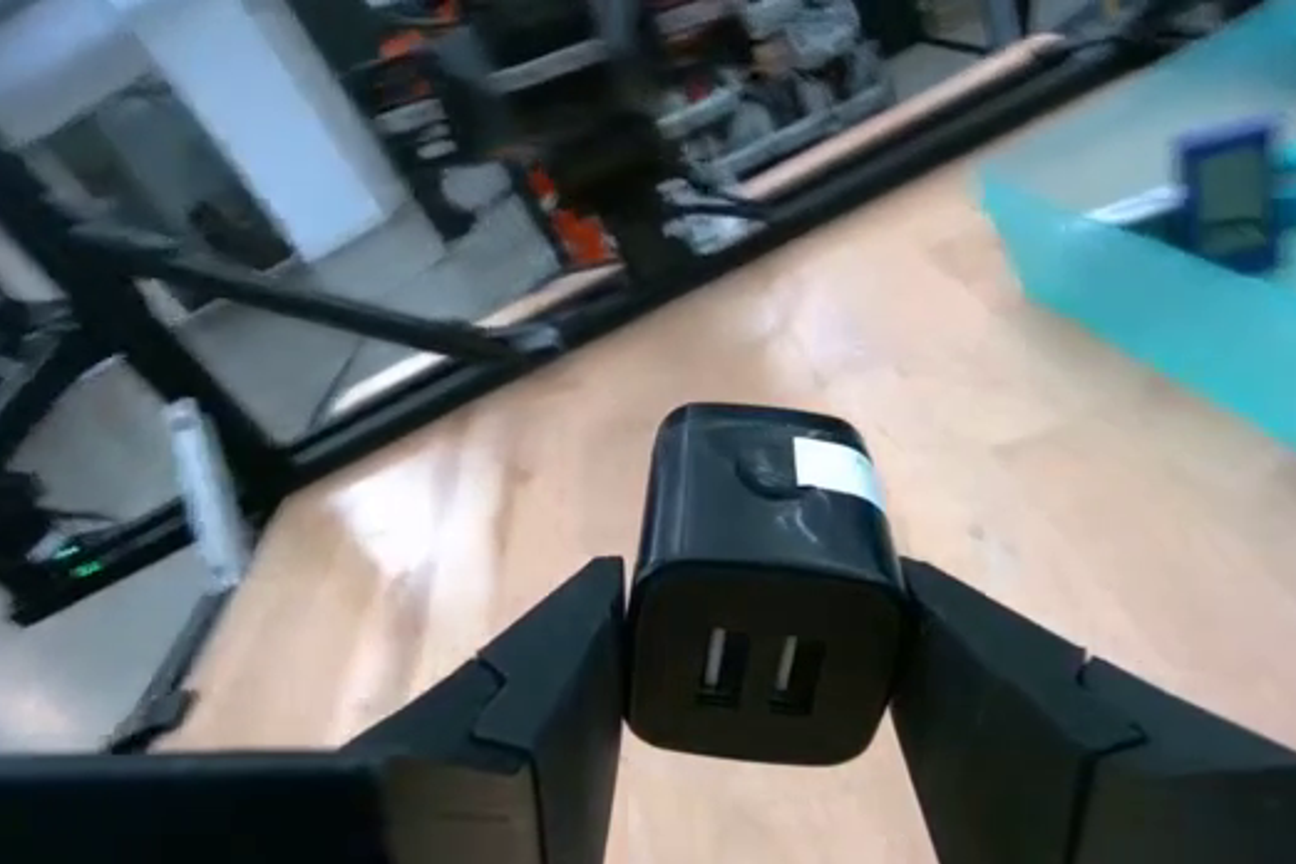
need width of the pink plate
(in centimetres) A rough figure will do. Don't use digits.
Pink plate not visible.
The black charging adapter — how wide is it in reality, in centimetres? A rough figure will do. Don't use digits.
Three centimetres.
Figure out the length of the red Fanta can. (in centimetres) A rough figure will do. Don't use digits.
Red Fanta can not found.
